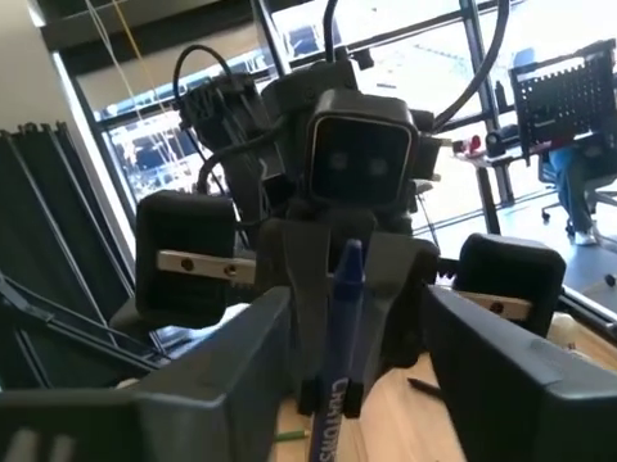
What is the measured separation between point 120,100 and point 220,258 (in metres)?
3.81

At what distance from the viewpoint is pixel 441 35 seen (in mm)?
3539

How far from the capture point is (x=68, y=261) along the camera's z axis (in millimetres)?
3030

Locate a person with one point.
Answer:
(597, 145)

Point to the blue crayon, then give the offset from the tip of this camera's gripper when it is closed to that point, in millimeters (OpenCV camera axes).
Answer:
[345, 320], offset (-3, 8, 18)

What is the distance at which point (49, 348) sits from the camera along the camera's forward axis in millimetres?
571

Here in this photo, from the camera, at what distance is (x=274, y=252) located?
18.6 cm

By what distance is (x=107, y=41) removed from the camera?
342.4 centimetres

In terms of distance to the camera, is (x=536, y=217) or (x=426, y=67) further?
(x=426, y=67)

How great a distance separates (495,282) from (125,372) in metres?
0.52

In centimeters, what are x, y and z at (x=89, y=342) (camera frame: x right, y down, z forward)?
(-28.9, 14.7, 55.9)

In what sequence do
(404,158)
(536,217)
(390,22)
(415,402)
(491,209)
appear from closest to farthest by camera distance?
1. (404,158)
2. (415,402)
3. (491,209)
4. (536,217)
5. (390,22)

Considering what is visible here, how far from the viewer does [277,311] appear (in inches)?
3.45

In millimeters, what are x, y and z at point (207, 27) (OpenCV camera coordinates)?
(-818, -1660, 3425)

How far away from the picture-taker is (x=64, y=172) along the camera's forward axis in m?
3.09

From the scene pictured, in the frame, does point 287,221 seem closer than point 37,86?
Yes

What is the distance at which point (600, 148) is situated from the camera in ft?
8.58

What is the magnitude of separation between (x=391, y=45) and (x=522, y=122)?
1797mm

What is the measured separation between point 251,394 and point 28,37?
4152 millimetres
